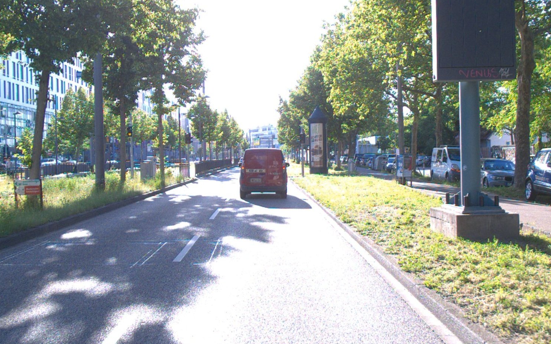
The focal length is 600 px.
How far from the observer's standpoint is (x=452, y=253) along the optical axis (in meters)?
8.22

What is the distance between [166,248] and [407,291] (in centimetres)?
453

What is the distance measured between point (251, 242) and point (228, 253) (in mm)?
1225

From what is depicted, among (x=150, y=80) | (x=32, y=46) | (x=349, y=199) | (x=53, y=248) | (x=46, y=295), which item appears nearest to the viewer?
(x=46, y=295)

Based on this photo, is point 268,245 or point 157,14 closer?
point 268,245

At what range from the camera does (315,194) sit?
22141 millimetres

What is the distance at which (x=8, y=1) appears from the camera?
11634 mm

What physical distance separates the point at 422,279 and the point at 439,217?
3823 millimetres

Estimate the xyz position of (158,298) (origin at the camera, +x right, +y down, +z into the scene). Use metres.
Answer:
(-1.26, 1.31, 6.56)

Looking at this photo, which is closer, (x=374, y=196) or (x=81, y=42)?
(x=81, y=42)

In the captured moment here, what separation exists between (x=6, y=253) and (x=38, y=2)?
5700 mm

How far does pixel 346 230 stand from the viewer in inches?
494

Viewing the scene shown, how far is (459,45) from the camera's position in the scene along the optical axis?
9.76 metres

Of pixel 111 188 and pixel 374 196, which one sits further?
pixel 111 188

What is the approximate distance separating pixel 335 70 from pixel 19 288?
28.0 metres

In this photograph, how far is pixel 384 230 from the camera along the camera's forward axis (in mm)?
11255

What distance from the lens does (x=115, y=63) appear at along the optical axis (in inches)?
928

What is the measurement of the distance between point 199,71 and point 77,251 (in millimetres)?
26137

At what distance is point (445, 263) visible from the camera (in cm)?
778

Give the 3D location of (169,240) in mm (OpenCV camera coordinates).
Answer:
(-1939, 1196, 11093)

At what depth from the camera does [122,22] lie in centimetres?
1545

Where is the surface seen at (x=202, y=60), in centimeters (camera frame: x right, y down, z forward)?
(-427, -626, 3536)

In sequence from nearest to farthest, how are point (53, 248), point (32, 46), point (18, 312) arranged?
point (18, 312) < point (53, 248) < point (32, 46)
